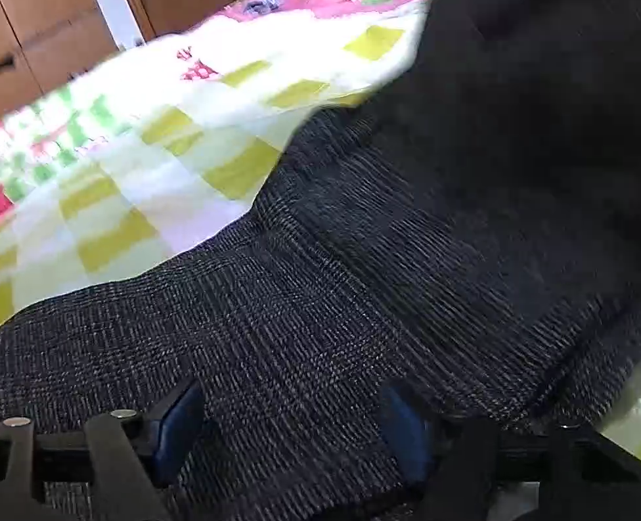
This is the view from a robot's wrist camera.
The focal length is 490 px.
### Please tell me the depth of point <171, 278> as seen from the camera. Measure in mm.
202 mm

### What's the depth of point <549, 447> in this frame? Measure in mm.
84 mm

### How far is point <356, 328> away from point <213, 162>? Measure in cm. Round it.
25 cm

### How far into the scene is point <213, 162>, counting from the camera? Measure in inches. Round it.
15 in

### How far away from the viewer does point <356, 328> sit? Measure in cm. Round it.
16 cm

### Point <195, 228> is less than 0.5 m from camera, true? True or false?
true

